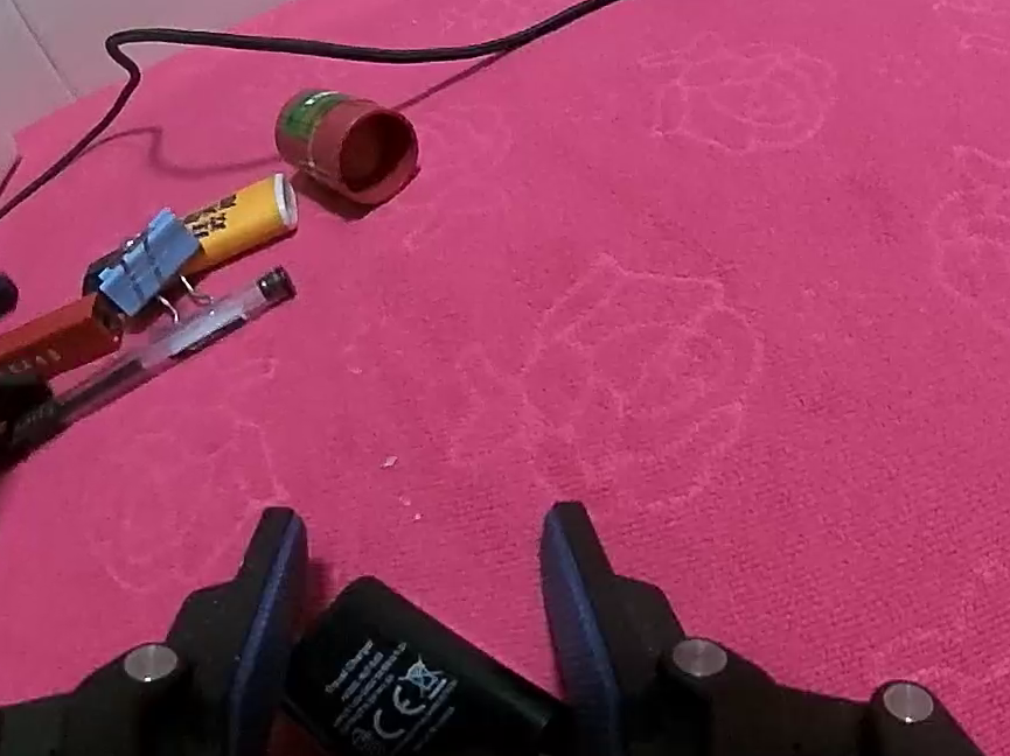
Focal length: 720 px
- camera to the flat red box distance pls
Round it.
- It's roughly 20 cm from the lens.
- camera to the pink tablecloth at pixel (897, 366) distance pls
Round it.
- It's roughly 12 cm from the lens.
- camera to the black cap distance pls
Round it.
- It's roughly 20 cm from the lens.
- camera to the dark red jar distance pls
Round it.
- It's roughly 20 cm from the lens.
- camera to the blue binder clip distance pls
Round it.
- It's roughly 21 cm from the lens.
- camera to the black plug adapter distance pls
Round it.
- It's roughly 9 cm from the lens.
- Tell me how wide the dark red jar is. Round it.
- I'd put it at 3 cm.
